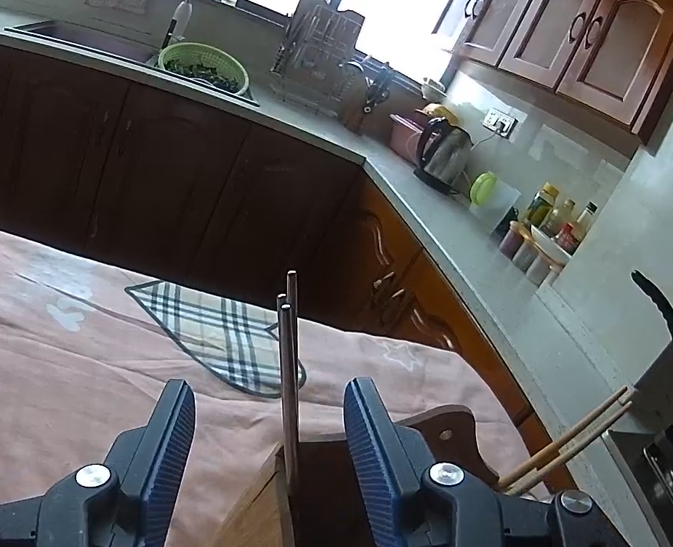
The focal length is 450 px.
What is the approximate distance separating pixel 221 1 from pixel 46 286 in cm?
169.2

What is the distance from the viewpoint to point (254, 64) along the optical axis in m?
1.798

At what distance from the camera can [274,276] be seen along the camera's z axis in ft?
5.298

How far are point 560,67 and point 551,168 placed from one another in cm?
43.8

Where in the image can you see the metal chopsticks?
(290, 368)

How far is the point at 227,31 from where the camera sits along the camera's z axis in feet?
5.581

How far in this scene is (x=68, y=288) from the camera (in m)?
0.392

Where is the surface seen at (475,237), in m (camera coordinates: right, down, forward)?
(0.412, -0.104, 1.310)

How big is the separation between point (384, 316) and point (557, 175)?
93.0 cm

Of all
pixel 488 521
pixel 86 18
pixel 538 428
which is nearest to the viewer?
pixel 488 521

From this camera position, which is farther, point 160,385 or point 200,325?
point 200,325

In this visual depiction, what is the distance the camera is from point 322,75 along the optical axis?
1.839 meters

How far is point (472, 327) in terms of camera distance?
0.887 m

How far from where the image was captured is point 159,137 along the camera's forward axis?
4.081 ft

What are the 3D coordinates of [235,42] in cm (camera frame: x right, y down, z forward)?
(-39.9, -97.7, 173.4)

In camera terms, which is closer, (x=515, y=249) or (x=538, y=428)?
(x=538, y=428)

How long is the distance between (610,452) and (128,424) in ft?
2.208

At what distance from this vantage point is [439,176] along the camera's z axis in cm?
171.3
